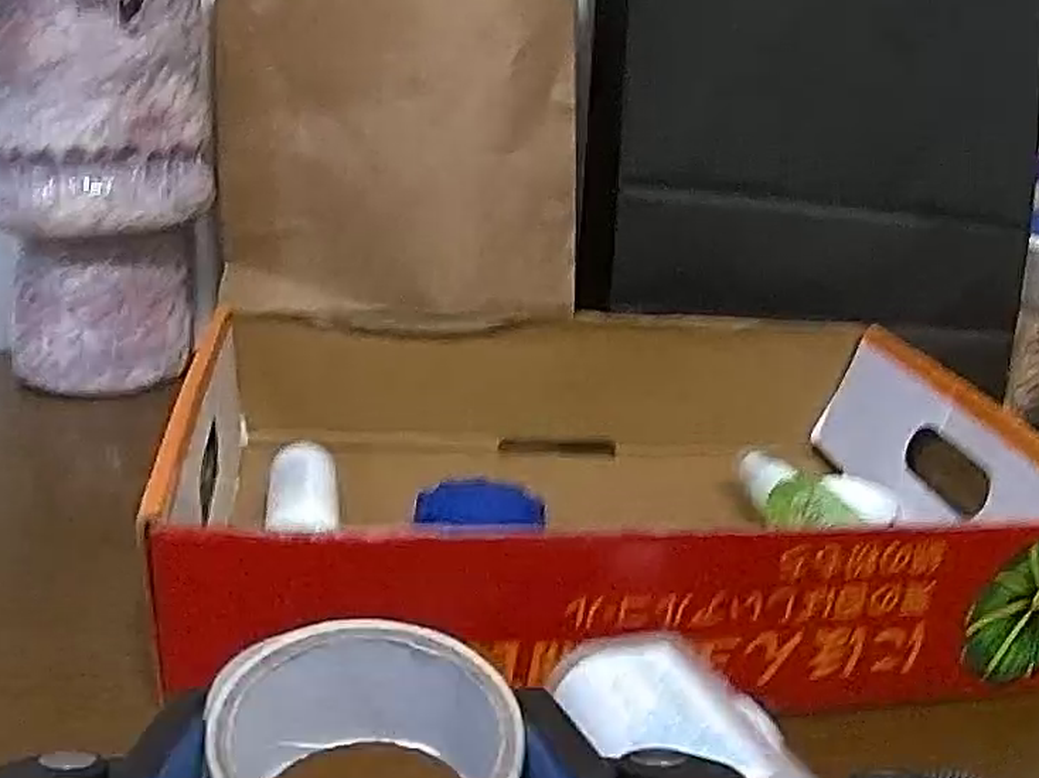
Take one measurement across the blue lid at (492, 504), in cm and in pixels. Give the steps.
Actual size ≈ 5.3 cm
Opposite edges: (414, 504), (544, 504)
Size in the image = 544 − 414 = 130 px
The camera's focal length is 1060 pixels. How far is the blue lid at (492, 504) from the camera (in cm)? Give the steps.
Depth = focal length × actual size ÷ size in the image = 1060 × 5.3 ÷ 130 = 43.2 cm
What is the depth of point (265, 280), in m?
0.610
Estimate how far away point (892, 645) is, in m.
0.306
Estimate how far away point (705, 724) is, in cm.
21.1
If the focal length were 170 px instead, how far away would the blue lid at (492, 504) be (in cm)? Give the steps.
Depth = focal length × actual size ÷ size in the image = 170 × 5.3 ÷ 130 = 6.9 cm
